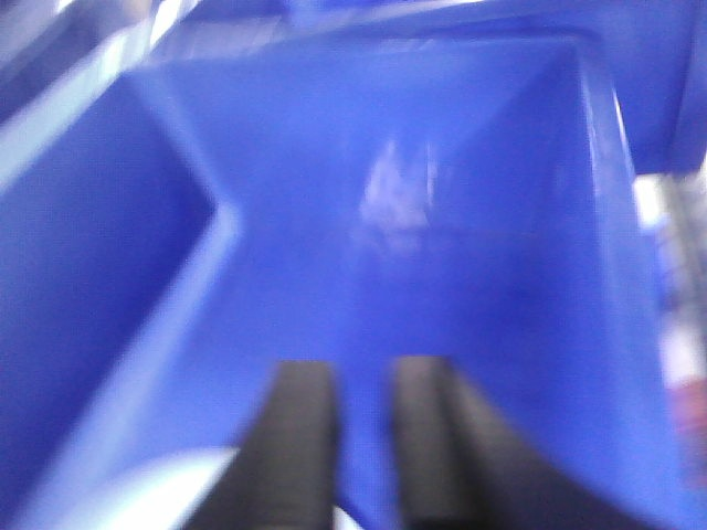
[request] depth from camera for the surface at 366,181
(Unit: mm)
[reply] Roughly 450 mm.
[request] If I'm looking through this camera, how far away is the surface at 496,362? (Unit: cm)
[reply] Roughly 37.9 cm.
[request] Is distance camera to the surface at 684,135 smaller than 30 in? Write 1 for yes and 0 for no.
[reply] 1
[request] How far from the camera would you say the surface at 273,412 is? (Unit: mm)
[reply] Roughly 91 mm.
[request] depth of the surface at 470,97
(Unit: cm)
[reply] Roughly 37.7 cm.
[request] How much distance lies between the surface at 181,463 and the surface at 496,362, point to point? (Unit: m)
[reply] Roughly 0.222 m.
